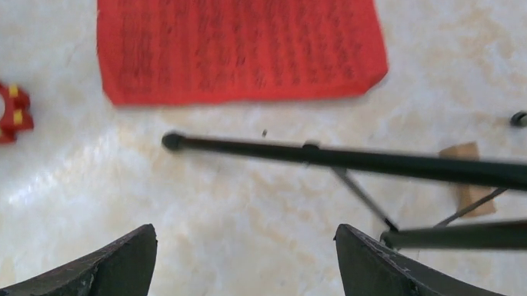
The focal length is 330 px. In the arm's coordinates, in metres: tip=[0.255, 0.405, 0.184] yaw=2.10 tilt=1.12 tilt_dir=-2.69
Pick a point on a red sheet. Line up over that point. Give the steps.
Red sheet: pixel (192, 50)
Going straight down, the gripper lands at: (219, 250)
Offset right in the image ≈ -0.035 m
Offset up in the image ≈ 0.196 m
Image right, in the arm's axes = (cos(yaw), sin(yaw)) = (cos(2.10), sin(2.10)) = (-0.505, 0.863)
Image up, in the arm's axes = (-sin(yaw), cos(yaw)) = (-0.863, -0.505)
Move = offset right × image right + offset up × image up = -0.035 × (-0.505, 0.863) + 0.196 × (-0.863, -0.505) = (-0.151, -0.129) m
New position = tip + move = (0.255, 0.405) + (-0.151, -0.129) = (0.104, 0.276) m
Length of the move = √((-0.151)² + (-0.129)²) = 0.199 m
Lined up to begin with (within 0.02 m)? 0.199 ≥ 0.02, so no
